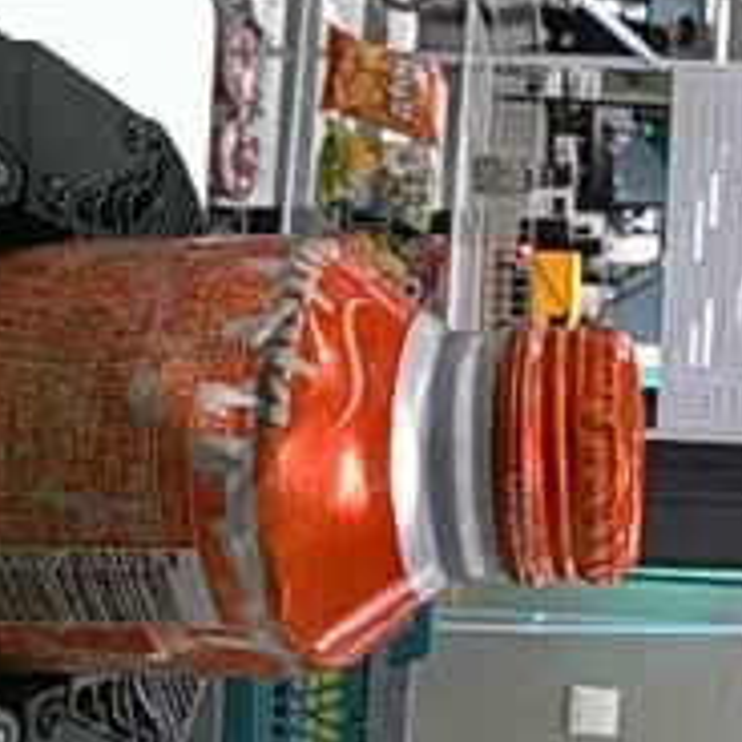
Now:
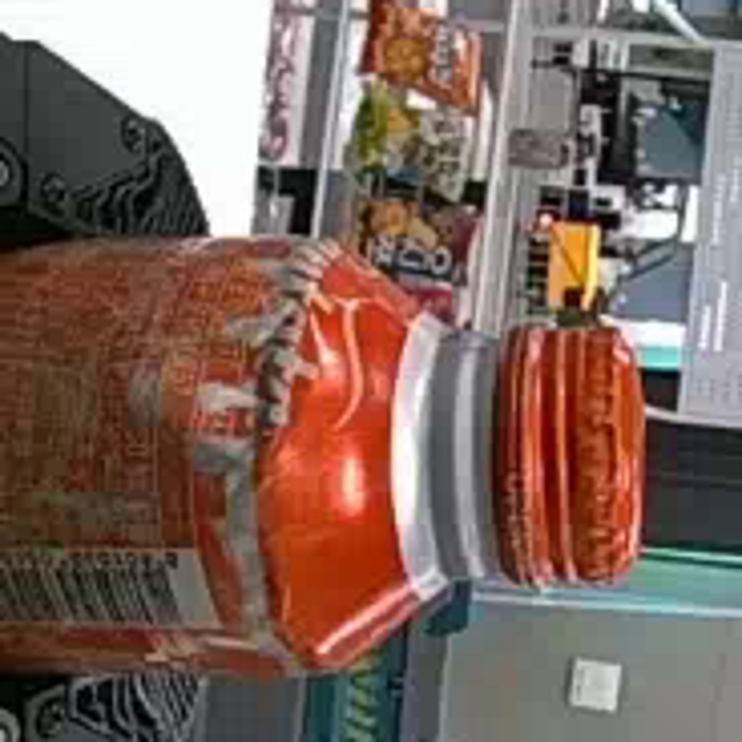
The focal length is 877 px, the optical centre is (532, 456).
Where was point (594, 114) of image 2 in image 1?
[569, 144]
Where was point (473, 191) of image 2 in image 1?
[441, 221]
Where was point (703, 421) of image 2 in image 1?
[685, 437]
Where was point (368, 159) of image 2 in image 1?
[334, 194]
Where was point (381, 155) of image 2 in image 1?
[346, 189]
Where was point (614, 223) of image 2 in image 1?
[596, 250]
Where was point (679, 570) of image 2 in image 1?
[672, 590]
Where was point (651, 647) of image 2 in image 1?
[650, 670]
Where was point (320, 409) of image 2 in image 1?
moved
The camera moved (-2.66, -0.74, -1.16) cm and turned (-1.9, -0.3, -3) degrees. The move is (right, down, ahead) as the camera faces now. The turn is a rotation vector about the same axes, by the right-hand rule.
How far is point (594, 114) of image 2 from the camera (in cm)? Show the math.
In image 1: (569, 144)
Lens distortion: small
Corrected for the turn = (569, 144) rotated by (1.9, 0.3, 3) degrees = (591, 113)
Shift in x = 591 - 594 = -3 px, too small to triangulate
Depth ~ 865.8 cm
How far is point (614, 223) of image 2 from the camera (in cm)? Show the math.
In image 1: (596, 250)
Lens distortion: small
Corrected for the turn = (596, 250) rotated by (1.9, 0.3, 3) degrees = (613, 223)
Shift in x = 613 - 614 = -1 px, too small to triangulate
Depth ~ 867.9 cm
